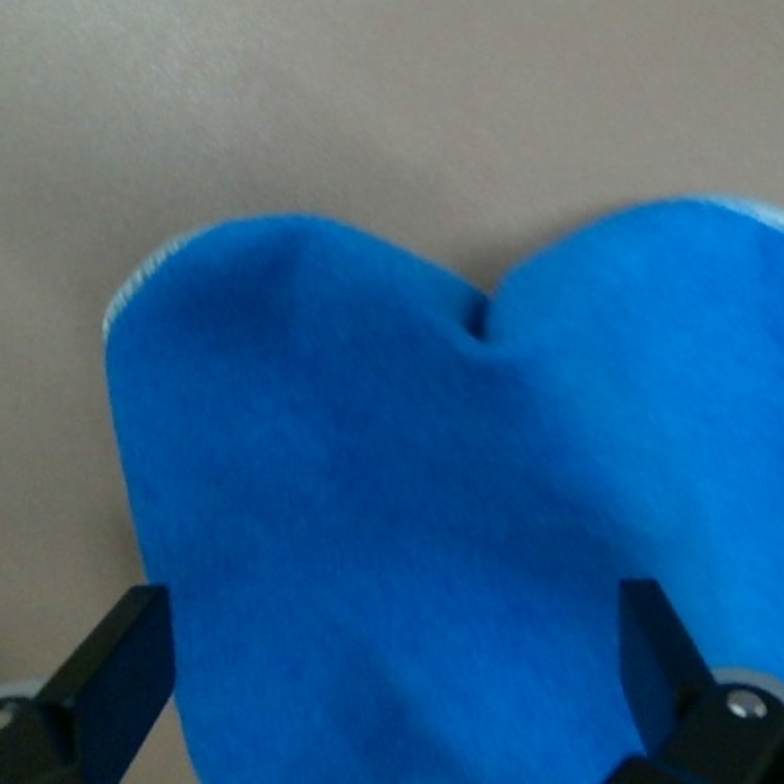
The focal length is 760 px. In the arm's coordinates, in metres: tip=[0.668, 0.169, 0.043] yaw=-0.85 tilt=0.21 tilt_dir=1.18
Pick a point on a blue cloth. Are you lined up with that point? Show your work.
Blue cloth: at (401, 478)
Spot straight below the gripper: (415, 560)
Gap right in the image ≈ -0.002 m
Gap up in the image ≈ 0.020 m
Image right, in the arm's axes = (cos(yaw), sin(yaw)) = (cos(-0.85), sin(-0.85)) = (0.660, -0.751)
Image up, in the arm's axes = (-sin(yaw), cos(yaw)) = (0.751, 0.660)
Move = gap right · image right + gap up · image up = -0.002 · (0.660, -0.751) + 0.020 · (0.751, 0.660) = (0.014, 0.015) m
New position = tip + move = (0.668, 0.169) + (0.014, 0.015) = (0.682, 0.184) m
Length of the move = √(0.014² + 0.015²) = 0.021 m
Lined up (within 0.02 m)? 0.021 ≥ 0.02, so no
